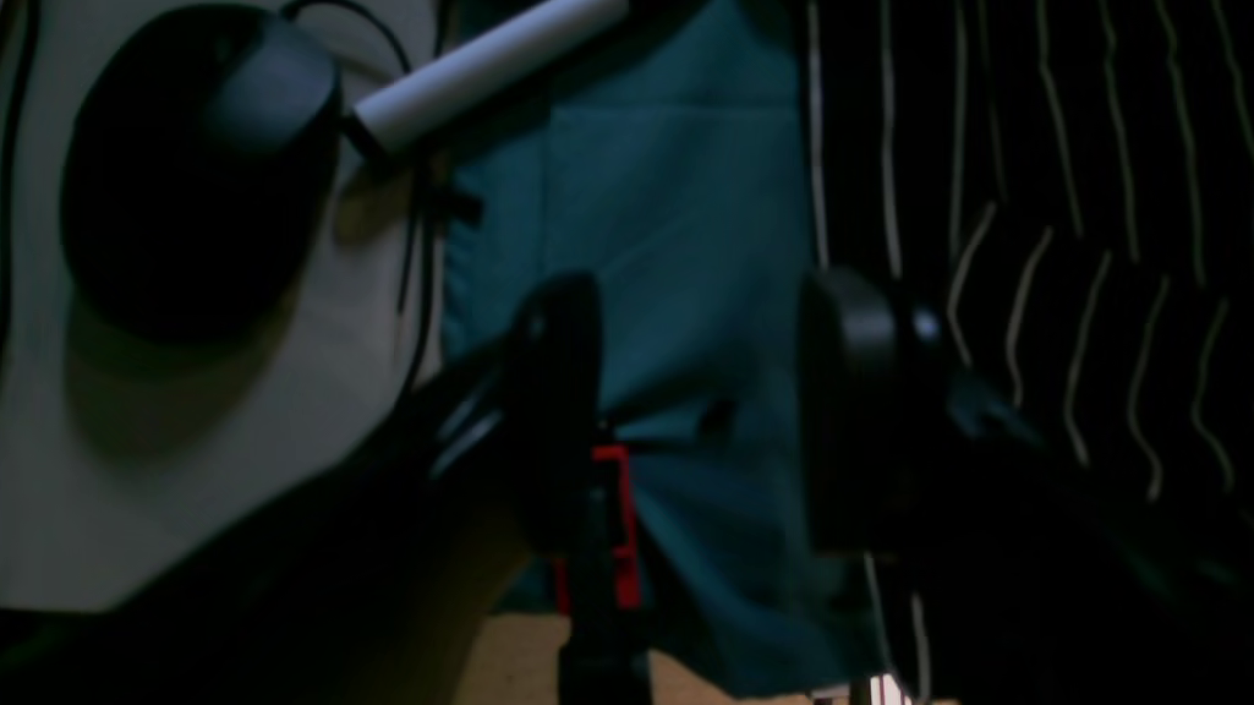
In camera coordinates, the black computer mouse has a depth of 0.20 meters.
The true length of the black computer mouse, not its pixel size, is 0.11 meters.
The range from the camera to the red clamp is 0.22 meters.
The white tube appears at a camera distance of 0.22 meters.
